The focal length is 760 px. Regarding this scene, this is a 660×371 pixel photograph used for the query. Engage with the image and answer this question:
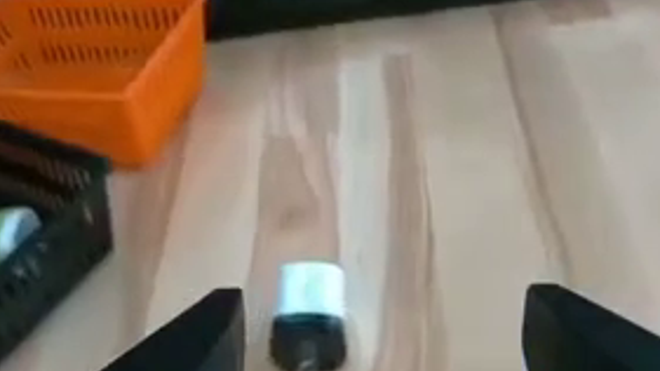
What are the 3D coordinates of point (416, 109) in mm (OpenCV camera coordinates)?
(48, -43, 429)

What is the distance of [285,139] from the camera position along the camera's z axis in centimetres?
42.7

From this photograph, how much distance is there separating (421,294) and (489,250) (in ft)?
0.127

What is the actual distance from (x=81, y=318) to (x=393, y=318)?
0.144m

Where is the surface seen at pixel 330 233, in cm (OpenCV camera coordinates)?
(0.0, 2.3, 36.7)

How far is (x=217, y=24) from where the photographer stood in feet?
1.683

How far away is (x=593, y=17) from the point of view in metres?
0.470

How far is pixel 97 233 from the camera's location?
35.5 cm

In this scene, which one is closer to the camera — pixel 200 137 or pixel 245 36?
pixel 200 137

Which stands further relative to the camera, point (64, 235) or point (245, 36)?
point (245, 36)

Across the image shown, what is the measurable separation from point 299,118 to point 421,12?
0.412 ft

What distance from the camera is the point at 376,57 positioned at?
47.5 centimetres

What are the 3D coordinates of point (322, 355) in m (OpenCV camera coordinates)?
(-0.003, 0.066, 0.295)

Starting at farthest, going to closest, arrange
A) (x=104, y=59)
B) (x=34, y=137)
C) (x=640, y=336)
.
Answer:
1. (x=104, y=59)
2. (x=34, y=137)
3. (x=640, y=336)

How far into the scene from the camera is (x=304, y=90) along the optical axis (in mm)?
460

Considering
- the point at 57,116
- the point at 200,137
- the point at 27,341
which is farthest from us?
the point at 200,137

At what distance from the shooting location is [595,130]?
15.45 inches

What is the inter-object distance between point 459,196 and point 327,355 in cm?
11.6

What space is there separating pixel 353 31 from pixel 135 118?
0.563 feet

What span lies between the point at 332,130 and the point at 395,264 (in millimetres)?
109

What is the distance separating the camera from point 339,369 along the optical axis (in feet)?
1.009

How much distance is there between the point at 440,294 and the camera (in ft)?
1.079

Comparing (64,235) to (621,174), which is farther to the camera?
(621,174)
